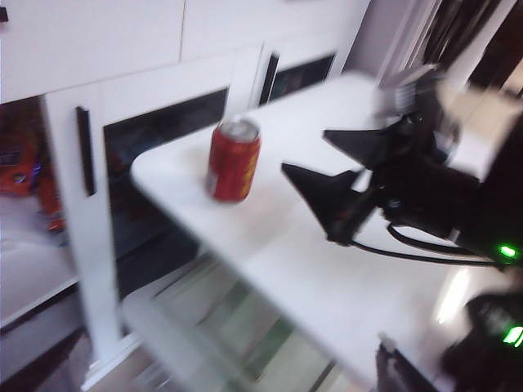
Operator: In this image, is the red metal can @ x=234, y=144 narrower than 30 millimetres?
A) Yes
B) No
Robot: B
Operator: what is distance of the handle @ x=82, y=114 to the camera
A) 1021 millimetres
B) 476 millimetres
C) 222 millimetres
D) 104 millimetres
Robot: B
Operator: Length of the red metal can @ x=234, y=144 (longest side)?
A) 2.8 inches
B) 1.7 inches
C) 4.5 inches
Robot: C
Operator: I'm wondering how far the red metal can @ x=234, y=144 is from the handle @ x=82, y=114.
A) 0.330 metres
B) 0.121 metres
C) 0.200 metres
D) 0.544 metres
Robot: C
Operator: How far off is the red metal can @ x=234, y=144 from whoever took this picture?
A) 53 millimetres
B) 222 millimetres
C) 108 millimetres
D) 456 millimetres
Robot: D
